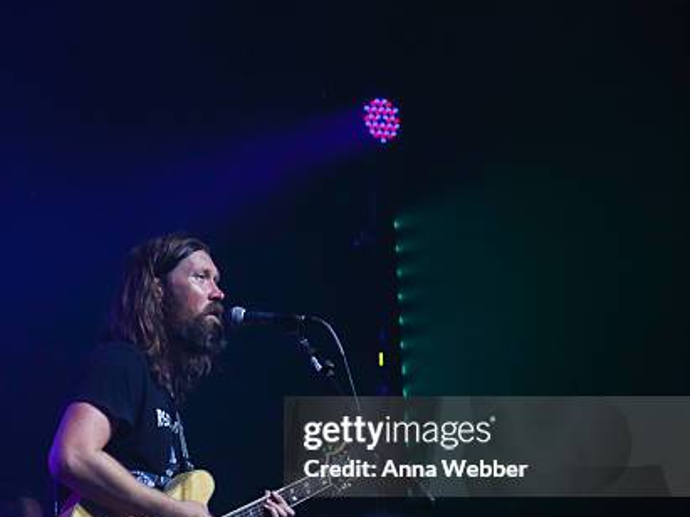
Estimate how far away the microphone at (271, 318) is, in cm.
382.4
